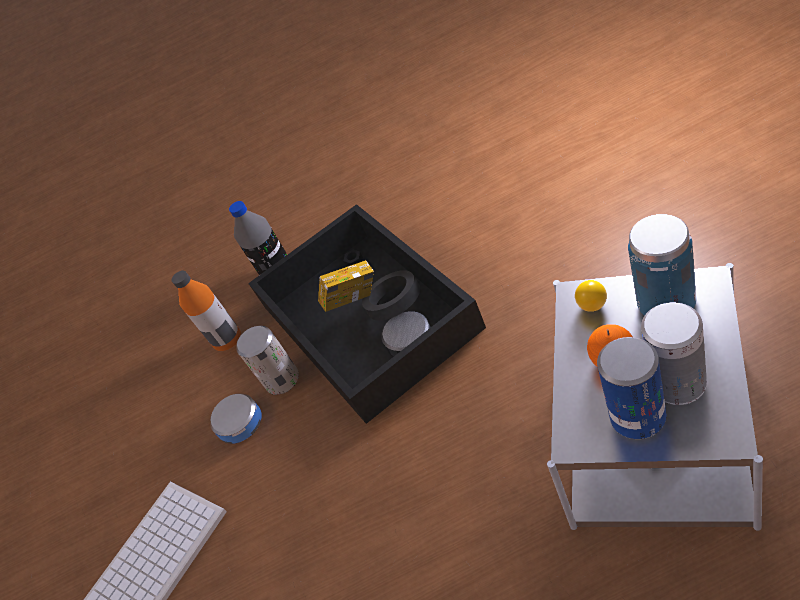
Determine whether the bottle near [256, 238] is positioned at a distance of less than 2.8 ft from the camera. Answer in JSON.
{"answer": false}
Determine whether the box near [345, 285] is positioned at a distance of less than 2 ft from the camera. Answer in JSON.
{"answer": false}
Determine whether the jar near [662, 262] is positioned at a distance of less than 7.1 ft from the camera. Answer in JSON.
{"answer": true}
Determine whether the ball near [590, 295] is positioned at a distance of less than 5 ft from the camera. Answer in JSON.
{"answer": true}
